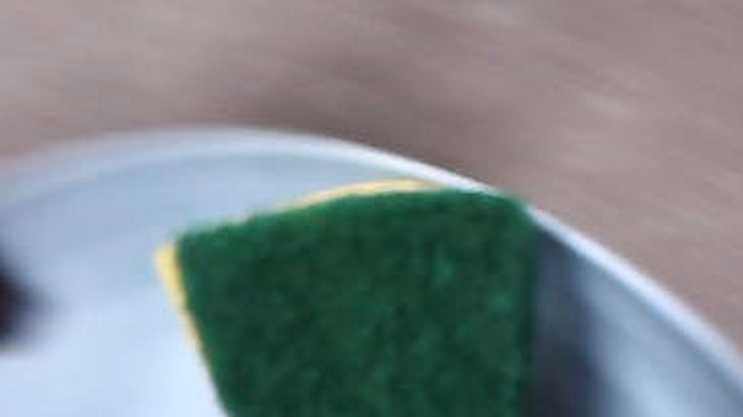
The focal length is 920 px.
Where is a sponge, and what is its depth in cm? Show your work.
Location: (357, 318)
Edges: (216, 390), (521, 405)
Apparent size = sqrt((521 - 216)^2 + (405 - 390)^2) = 305 px
Actual size: about 3.7 cm
Distance from the camera = focal length * actual size / apparent size = 920 * 3.7 / 305 = 11.2 cm
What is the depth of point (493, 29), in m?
0.395
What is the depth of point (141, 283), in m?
0.215
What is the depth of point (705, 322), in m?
0.316
